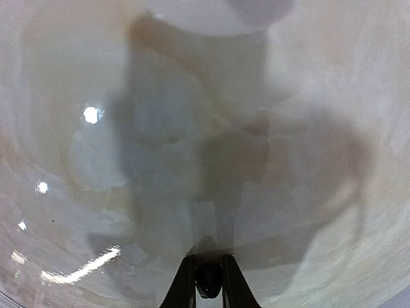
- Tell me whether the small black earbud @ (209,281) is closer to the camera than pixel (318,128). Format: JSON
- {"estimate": false}
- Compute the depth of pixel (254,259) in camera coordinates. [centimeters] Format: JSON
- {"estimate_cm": 9.7}
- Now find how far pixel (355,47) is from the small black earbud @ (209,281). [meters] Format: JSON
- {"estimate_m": 0.108}
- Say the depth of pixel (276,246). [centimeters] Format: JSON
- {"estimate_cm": 9.3}
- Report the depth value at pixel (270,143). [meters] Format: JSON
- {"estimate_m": 0.067}
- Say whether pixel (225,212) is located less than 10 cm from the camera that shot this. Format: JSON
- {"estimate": true}
